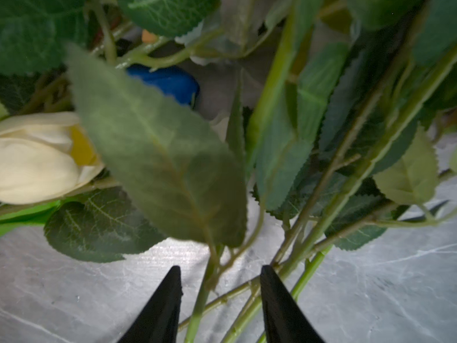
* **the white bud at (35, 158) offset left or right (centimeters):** left by 6.8
